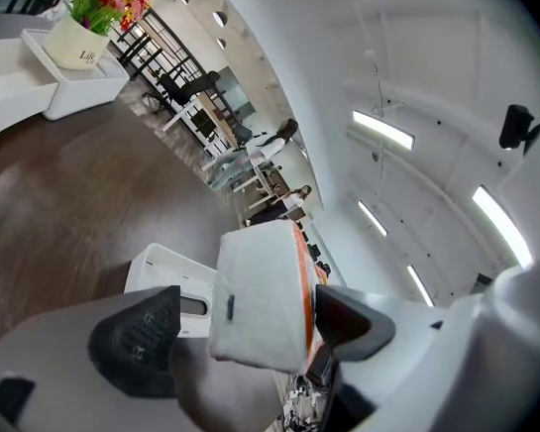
the point at (378, 206) depth:
4.01 metres
direct distance the container at (163, 269)–the point at (196, 84):
2.74 metres
the point at (180, 119) distance from lens:
2.34 metres
